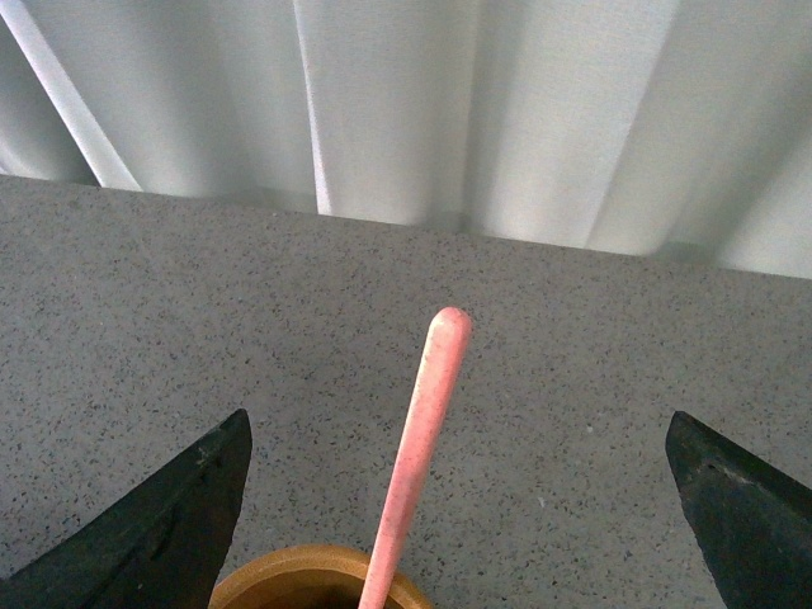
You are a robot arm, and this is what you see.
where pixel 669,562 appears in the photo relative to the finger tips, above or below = below
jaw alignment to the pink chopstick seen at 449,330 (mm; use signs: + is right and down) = (0, -18)
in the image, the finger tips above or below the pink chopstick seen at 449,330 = below
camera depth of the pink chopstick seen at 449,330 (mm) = 97
